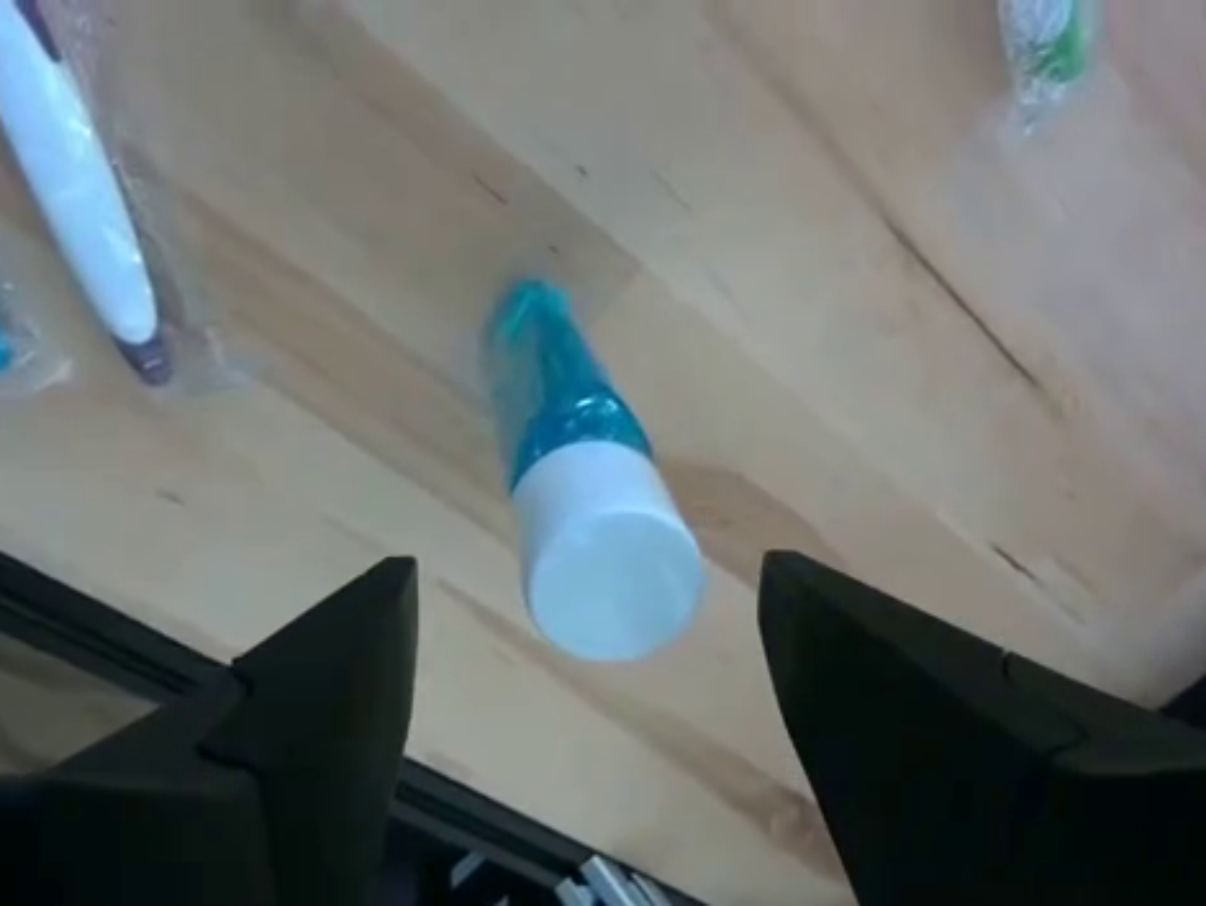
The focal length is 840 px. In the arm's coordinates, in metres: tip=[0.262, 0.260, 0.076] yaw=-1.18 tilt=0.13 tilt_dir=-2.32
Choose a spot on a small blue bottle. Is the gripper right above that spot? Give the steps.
Small blue bottle: pixel (570, 488)
Spot straight below the gripper: (607, 595)
Offset right in the picture ≈ -0.005 m
Offset up in the picture ≈ 0.013 m
Picture right, in the arm's axes = (cos(yaw), sin(yaw)) = (cos(-1.18), sin(-1.18)) = (0.381, -0.925)
Picture up, in the arm's axes = (-sin(yaw), cos(yaw)) = (0.925, 0.381)
Move = offset right × picture right + offset up × picture up = -0.005 × (0.381, -0.925) + 0.013 × (0.925, 0.381) = (0.010, 0.010) m
New position = tip + move = (0.262, 0.260) + (0.010, 0.010) = (0.272, 0.270) m
Distance to move = √(0.010² + 0.010²) = 0.014 m
Lined up (within 0.02 m)? 0.014 < 0.02, so yes
